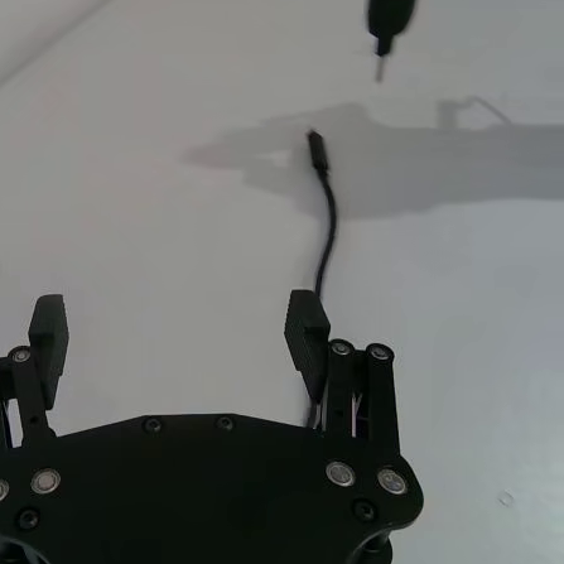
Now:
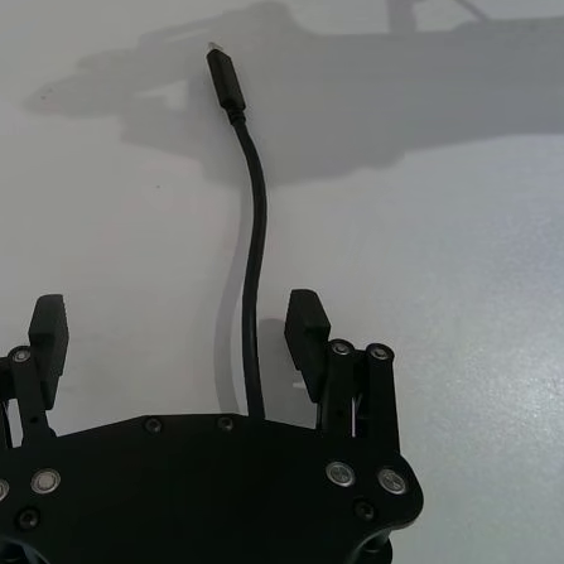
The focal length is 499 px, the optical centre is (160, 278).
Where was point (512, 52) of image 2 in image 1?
[526, 146]
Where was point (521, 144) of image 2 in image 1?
[522, 206]
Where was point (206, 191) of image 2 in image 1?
[297, 220]
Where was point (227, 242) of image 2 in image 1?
[308, 252]
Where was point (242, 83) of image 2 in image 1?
[329, 155]
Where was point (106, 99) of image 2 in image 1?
[234, 158]
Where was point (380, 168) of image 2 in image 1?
[418, 214]
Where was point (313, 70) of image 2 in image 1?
[380, 149]
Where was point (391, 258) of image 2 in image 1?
[419, 269]
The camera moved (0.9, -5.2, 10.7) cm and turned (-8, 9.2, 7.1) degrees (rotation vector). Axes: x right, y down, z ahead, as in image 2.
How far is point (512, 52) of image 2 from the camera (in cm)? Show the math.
Same point in image 1: (526, 146)
Lens distortion: too large to triangulate
Estimated depth ≈ 21.4 cm
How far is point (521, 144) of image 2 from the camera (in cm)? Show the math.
Same point in image 1: (522, 206)
Lens distortion: too large to triangulate
Estimated depth ≈ 19.4 cm
